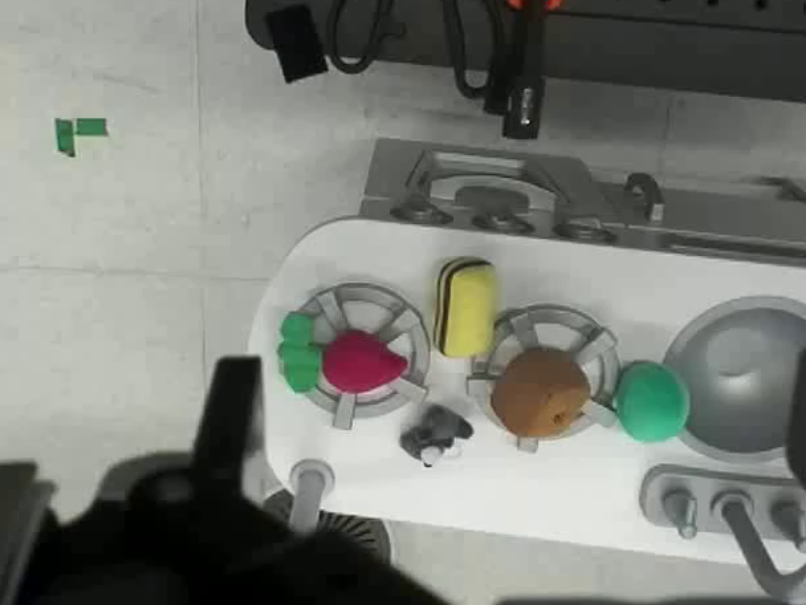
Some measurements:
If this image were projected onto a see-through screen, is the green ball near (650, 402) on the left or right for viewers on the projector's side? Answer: Right.
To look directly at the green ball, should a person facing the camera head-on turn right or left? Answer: Left.
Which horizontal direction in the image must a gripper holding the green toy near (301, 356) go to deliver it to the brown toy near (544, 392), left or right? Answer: Right.
